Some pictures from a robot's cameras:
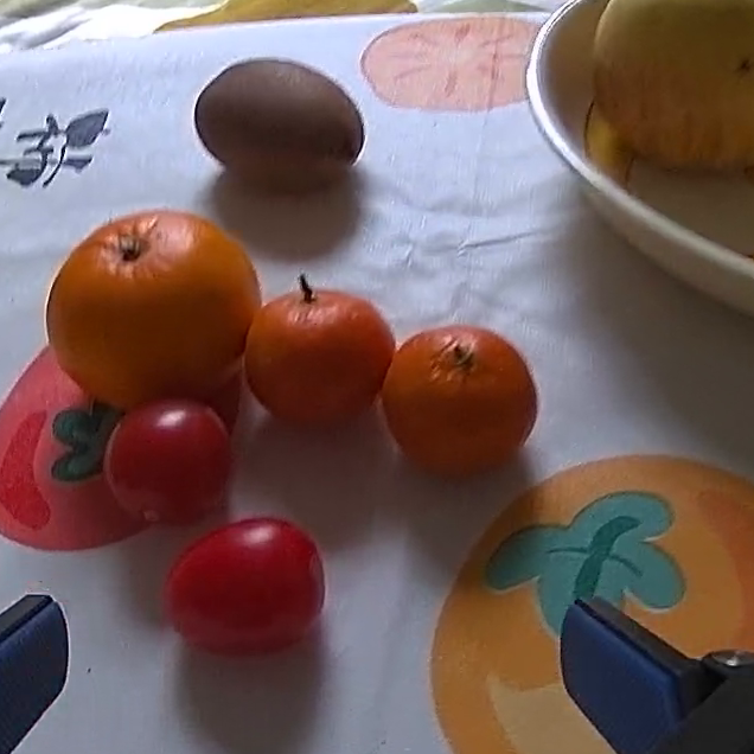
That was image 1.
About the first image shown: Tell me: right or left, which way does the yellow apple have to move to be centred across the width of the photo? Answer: left
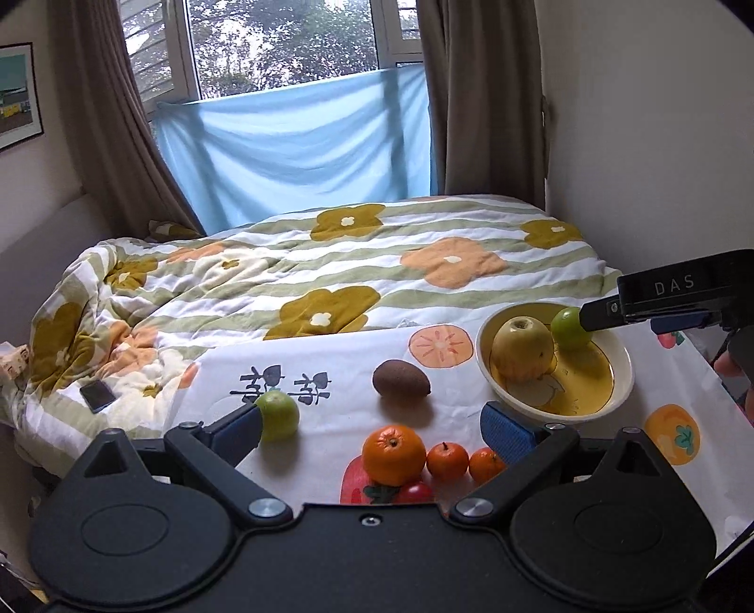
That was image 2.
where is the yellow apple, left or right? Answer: right
